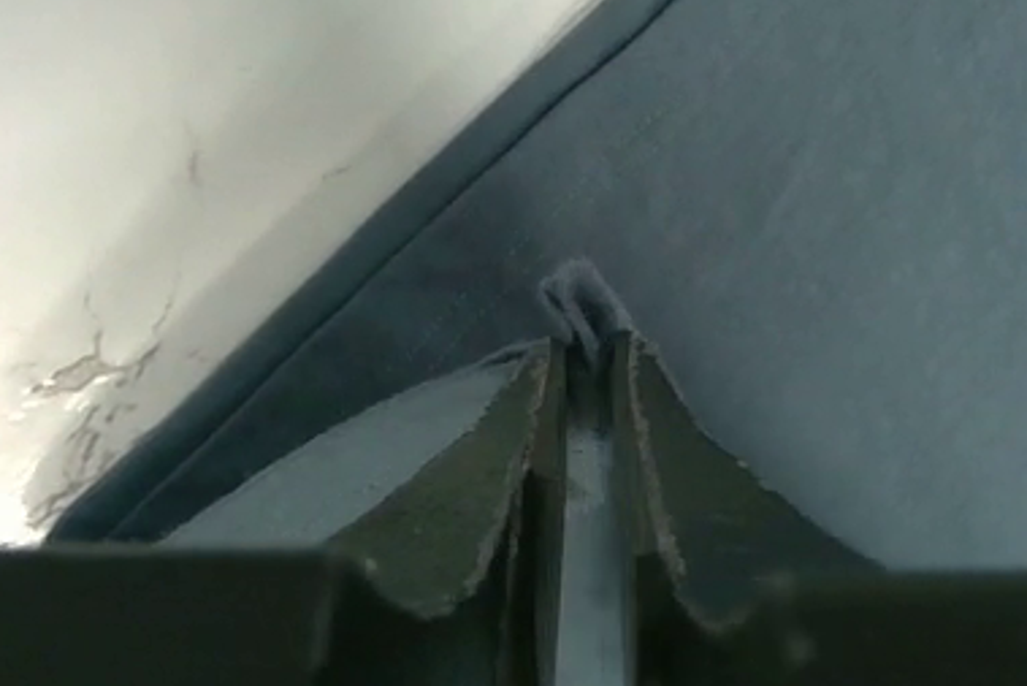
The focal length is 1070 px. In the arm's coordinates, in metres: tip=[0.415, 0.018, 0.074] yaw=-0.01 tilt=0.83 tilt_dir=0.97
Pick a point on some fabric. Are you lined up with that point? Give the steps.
Fabric: at (976, 172)
Where the gripper would land, going straight down: (421, 278)
Error right in the picture: about 0.150 m
Error up in the picture: about 0.007 m
Picture right, in the arm's axes = (cos(yaw), sin(yaw)) = (cos(-0.01), sin(-0.01)) = (1.000, -0.010)
Picture up, in the arm's axes = (-sin(yaw), cos(yaw)) = (0.010, 1.000)
Move = error right * picture right + error up * picture up = 0.150 * (1.000, -0.010) + 0.007 * (0.010, 1.000) = (0.150, 0.005) m
Target = tip + move = (0.415, 0.018) + (0.150, 0.005) = (0.565, 0.023) m
Length of the move = sqrt(0.150^2 + 0.005^2) = 0.150 m
Lined up (within 0.02 m)? 0.150 >= 0.02, so no
